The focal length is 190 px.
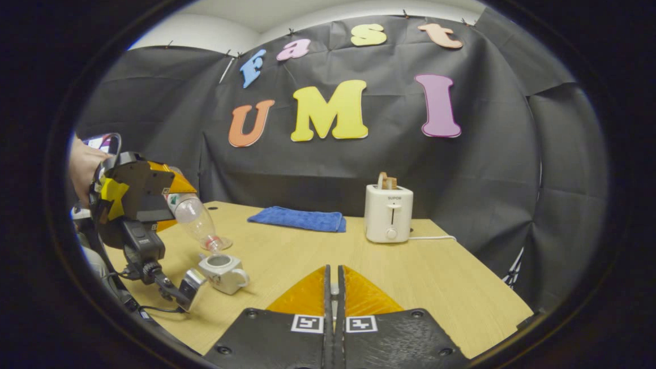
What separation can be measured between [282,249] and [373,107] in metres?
0.647

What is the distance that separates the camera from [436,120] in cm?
52.0

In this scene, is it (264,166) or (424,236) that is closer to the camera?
(424,236)

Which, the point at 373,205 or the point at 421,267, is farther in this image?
the point at 373,205

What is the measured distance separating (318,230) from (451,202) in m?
0.505

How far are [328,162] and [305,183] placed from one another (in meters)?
0.143

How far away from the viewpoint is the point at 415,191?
0.618m

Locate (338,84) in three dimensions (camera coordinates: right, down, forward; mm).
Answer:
(39, -513, 698)

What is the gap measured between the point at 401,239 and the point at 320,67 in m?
0.930

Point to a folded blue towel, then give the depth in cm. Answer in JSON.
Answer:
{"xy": [299, 219], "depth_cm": 64.6}

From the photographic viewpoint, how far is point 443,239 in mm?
440

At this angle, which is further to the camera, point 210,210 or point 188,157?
point 188,157

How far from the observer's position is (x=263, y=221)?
2.052 ft

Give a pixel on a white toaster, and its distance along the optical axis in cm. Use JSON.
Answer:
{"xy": [388, 213], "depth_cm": 44.2}

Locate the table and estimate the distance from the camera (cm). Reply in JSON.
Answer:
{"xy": [454, 285], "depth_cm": 21.6}

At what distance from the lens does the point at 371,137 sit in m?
0.654

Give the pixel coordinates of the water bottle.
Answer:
(197, 221)

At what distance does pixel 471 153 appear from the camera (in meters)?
0.488

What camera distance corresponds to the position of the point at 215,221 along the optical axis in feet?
1.975

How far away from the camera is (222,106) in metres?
0.965

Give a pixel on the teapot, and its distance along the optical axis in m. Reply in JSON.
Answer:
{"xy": [223, 273], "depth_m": 0.199}

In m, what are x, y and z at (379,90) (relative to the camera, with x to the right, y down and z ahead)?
(0.202, -0.433, 0.616)
